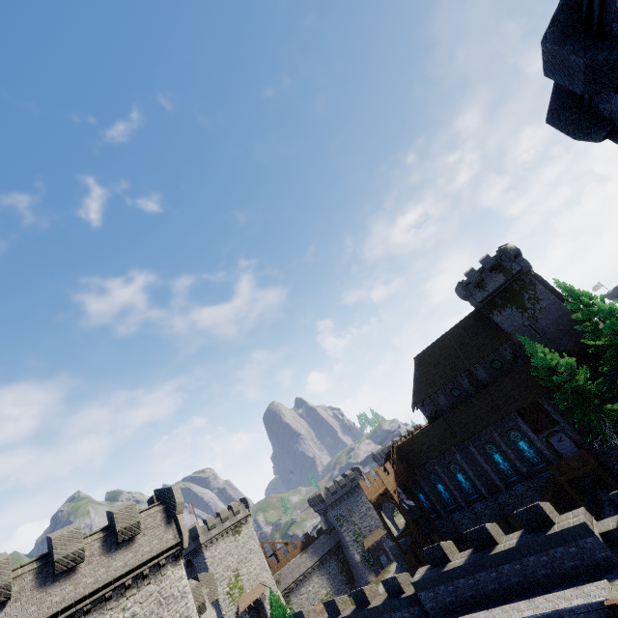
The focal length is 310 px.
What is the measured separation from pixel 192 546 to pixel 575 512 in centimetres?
5488

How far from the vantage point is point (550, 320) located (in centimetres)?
3344

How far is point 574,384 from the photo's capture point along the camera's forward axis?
26.1 m

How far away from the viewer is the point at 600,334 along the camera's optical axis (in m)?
26.7

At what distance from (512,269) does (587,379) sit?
13.1 m

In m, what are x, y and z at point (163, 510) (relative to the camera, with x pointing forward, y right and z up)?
(21.41, -10.07, -13.95)

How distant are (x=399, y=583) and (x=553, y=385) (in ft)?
74.6

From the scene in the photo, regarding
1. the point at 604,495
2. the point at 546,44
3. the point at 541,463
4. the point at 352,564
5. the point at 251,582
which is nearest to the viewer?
the point at 546,44

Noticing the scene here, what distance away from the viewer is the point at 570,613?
419 inches

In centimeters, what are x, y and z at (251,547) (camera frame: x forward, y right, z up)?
(5334, -992, -4109)

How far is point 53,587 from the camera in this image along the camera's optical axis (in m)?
16.2

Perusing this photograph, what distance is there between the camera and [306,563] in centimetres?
5738

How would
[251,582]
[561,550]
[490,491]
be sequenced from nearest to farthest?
[561,550] → [490,491] → [251,582]

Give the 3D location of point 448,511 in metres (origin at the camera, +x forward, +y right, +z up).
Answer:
(36.47, 16.47, -23.88)

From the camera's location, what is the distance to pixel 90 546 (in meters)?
18.1

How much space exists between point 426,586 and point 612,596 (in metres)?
9.72

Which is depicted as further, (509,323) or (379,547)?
(379,547)

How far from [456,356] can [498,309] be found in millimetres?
7825

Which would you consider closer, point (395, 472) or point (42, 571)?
point (42, 571)

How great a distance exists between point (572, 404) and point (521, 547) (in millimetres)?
17773

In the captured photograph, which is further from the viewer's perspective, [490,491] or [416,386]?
[416,386]

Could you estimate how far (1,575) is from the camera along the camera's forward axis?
596 inches

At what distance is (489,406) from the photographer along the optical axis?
34.7m
